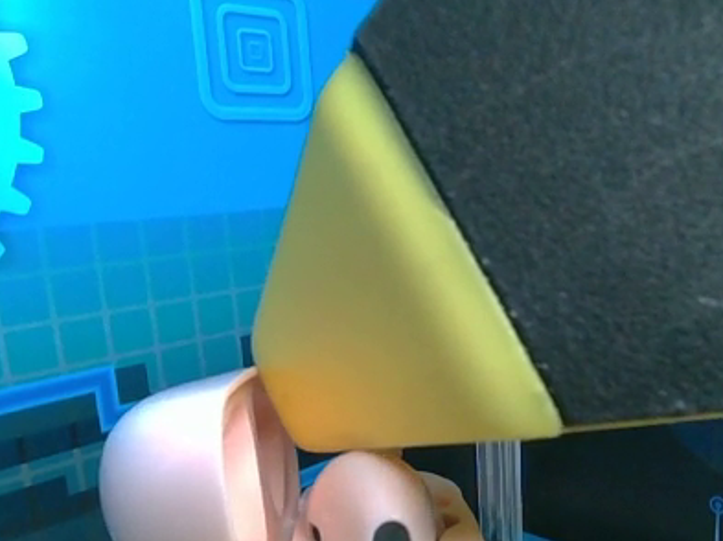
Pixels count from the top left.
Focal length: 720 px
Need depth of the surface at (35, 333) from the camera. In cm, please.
51.0 centimetres from the camera.
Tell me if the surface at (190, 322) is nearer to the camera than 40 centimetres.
No.
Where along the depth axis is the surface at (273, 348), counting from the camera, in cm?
Estimated at 7.4 centimetres.
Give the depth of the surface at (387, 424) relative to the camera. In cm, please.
Somewhere near 6.1 centimetres.
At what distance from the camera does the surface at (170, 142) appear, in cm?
Roughly 57.7 centimetres from the viewpoint.
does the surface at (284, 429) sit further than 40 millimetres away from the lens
Yes.
